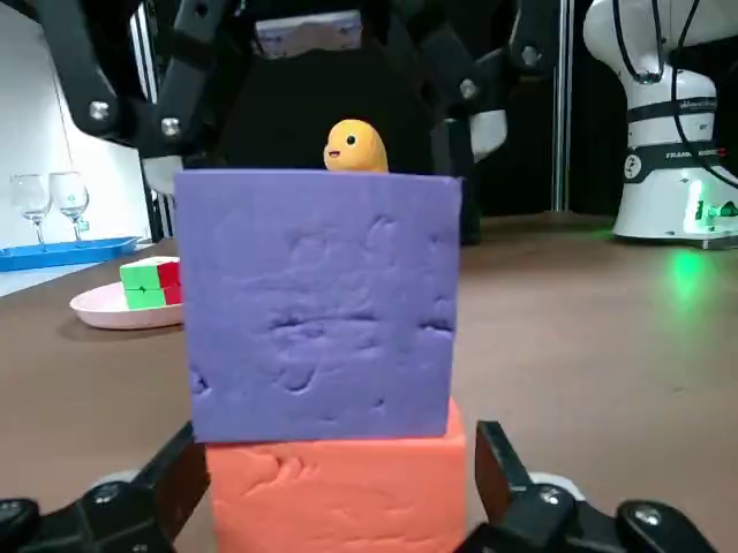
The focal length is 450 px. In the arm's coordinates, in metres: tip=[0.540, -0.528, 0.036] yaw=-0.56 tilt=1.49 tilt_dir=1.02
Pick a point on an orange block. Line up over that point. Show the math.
Orange block: at (337, 495)
Spot straight below the gripper: (356, 518)
Error right in the image ≈ 0.001 m
Error up in the image ≈ -0.045 m (measured in the arm's xy plane; from this camera angle, the point appears above the landing spot)
Image right, in the arm's axes = (cos(yaw), sin(yaw)) = (cos(-0.56), sin(-0.56)) = (0.847, -0.531)
Image up, in the arm's axes = (-sin(yaw), cos(yaw)) = (0.531, 0.847)
Move = error right · image right + error up · image up = 0.001 · (0.847, -0.531) + (-0.045) · (0.531, 0.847) = (-0.023, -0.039) m
Goal = tip + move = (0.540, -0.528) + (-0.023, -0.039) = (0.517, -0.567) m
Distance to move = √((-0.023)² + (-0.039)²) = 0.045 m
Lined up already (within 0.02 m)? 0.045 ≥ 0.02, so no
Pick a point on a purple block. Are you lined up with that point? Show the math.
Purple block: at (318, 273)
Spot straight below the gripper: (356, 518)
Error right in the image ≈ 0.002 m
Error up in the image ≈ -0.043 m (measured in the arm's xy plane; from this camera angle, the point appears above the landing spot)
Image right, in the arm's axes = (cos(yaw), sin(yaw)) = (cos(-0.56), sin(-0.56)) = (0.847, -0.531)
Image up, in the arm's axes = (-sin(yaw), cos(yaw)) = (0.531, 0.847)
Move = error right · image right + error up · image up = 0.002 · (0.847, -0.531) + (-0.043) · (0.531, 0.847) = (-0.021, -0.037) m
Goal = tip + move = (0.540, -0.528) + (-0.021, -0.037) = (0.519, -0.565) m
Distance to move = √((-0.021)² + (-0.037)²) = 0.043 m
Lined up (within 0.02 m)? 0.043 ≥ 0.02, so no
